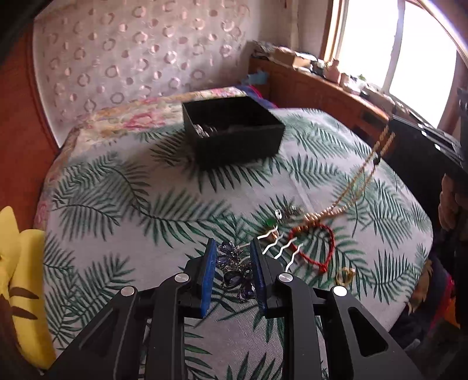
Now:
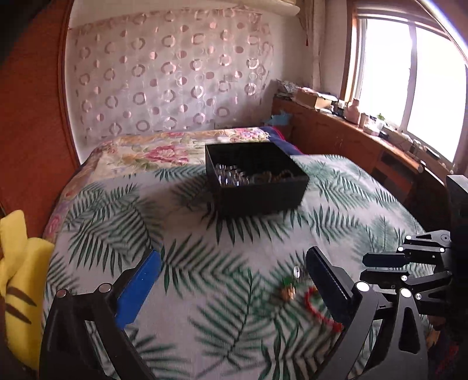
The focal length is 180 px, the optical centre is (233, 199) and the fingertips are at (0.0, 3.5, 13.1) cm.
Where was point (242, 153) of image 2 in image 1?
[218, 108]
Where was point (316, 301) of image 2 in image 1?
[300, 242]
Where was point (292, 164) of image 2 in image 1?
[269, 115]
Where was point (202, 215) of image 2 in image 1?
[183, 168]
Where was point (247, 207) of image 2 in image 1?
[225, 155]
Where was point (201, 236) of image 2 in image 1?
[184, 188]
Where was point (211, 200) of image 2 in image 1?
[191, 153]
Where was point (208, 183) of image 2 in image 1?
[186, 137]
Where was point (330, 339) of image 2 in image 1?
[318, 279]
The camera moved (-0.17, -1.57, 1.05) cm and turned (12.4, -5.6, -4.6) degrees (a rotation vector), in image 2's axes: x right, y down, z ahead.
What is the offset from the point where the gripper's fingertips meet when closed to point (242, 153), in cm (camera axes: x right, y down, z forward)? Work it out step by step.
Match in image 1: (218, 108)
Lens distortion: small
Corrected for the turn = (218, 108) rotated by (-12.4, 5.6, 4.6) degrees = (241, 153)
Shift in x = 241 − 242 = -1 px, too small to triangulate
Estimated depth ≈ 31.6 cm
Right of the camera = (x − centre x) × depth / focal length = (242 − 233) × 31.6 / 180 = 1.6 cm
Down from the camera = (y − centre y) × depth / focal length = (153 − 199) × 31.6 / 180 = -8.1 cm
From the fingertips = (right, down, depth) − fingertips = (1.6, -8.1, 31.6) − (0.0, 3.5, 13.1) = (1.6, -11.6, 18.5) cm
Between the fingers? no
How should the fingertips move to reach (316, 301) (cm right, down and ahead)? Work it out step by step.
Match in image 1: (300, 242)
Lens distortion: too large to triangulate
Estimated depth ≈ 15.4 cm
Right of the camera ≈ 8.8 cm
Down from the camera ≈ 10.9 cm
From the fingertips = (right, down, depth) − fingertips = (8.8, 10.9, 15.4) − (0.0, 3.5, 13.1) = (8.8, 7.4, 2.3) cm
Between the fingers? no
